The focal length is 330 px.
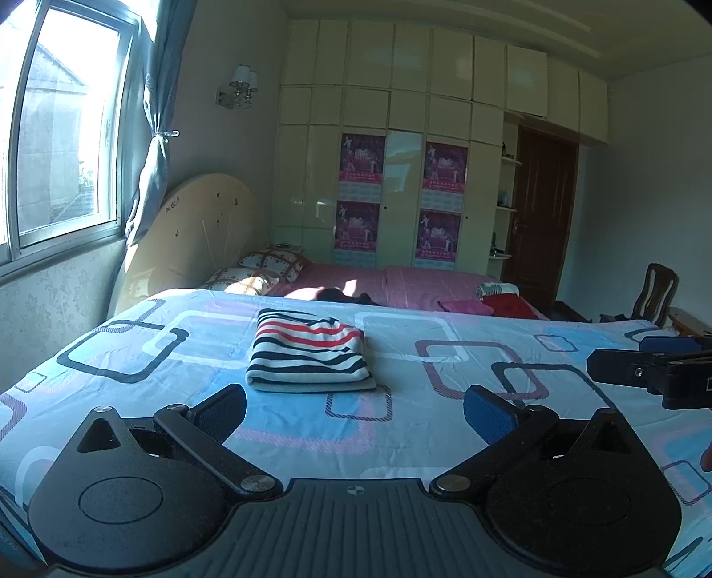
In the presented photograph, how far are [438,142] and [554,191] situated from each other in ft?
5.269

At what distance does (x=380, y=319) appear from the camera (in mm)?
891

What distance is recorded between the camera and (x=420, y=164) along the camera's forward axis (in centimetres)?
275.9

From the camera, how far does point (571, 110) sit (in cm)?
244.3

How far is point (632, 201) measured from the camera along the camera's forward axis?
2.268 metres

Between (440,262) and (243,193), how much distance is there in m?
1.880

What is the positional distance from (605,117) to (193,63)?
12.546 ft

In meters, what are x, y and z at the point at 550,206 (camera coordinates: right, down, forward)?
(2.200, -1.171, 3.246)

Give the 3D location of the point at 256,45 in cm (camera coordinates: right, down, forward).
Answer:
(-74.7, -193.9, 179.8)

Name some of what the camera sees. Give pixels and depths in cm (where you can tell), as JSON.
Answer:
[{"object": "cream rounded headboard", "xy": [200, 231], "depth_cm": 159.1}, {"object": "cream wardrobe wall", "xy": [401, 178], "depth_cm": 281.0}, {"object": "pink cover", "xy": [401, 285], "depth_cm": 206.1}, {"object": "window", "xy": [58, 147]}]

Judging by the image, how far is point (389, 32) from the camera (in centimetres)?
228.3

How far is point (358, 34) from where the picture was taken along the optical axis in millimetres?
2299

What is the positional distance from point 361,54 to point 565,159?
2513mm

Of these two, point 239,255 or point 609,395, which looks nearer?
point 609,395

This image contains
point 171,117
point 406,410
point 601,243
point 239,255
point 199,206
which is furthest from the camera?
point 601,243

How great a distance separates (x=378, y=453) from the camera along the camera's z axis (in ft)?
1.380

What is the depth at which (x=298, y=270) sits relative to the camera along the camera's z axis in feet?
7.209

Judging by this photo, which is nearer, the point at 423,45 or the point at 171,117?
the point at 171,117
